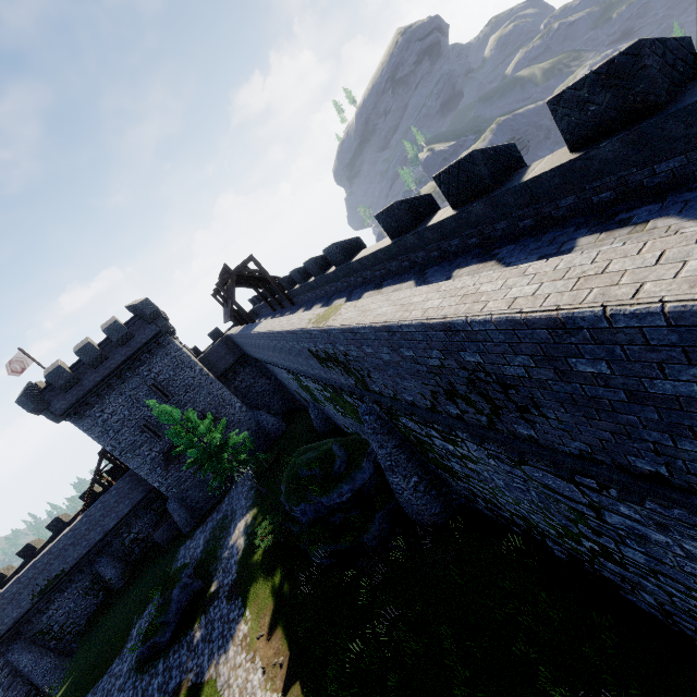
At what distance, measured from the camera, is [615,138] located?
5.21 m

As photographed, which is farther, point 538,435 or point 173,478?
point 173,478

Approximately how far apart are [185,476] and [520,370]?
3359cm

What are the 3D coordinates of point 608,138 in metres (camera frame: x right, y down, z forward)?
(4.02, -3.25, 5.39)

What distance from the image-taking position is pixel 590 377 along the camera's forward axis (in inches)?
131

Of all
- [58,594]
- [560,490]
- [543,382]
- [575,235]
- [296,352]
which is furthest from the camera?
[58,594]

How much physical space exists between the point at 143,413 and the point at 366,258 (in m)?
26.2

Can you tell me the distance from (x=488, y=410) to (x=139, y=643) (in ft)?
93.0

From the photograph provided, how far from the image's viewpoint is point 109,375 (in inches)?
1110

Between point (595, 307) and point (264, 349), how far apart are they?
63.0 feet

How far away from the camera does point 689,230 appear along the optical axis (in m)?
2.74

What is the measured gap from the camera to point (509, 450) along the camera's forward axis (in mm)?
6871

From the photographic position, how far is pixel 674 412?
2.94 m

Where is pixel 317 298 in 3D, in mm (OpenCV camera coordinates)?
(-1752, -2797, 19672)

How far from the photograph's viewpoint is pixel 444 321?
14.6ft

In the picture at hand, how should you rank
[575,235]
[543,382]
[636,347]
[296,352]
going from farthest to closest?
[296,352] → [575,235] → [543,382] → [636,347]

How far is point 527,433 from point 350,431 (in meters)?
20.7

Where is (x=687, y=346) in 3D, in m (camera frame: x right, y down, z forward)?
(2.38, -0.01, 2.45)

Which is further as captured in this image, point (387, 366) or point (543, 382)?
point (387, 366)

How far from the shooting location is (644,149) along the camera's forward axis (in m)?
5.07

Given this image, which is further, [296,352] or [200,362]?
[200,362]

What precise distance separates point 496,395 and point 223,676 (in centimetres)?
1961

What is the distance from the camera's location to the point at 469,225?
8359 millimetres
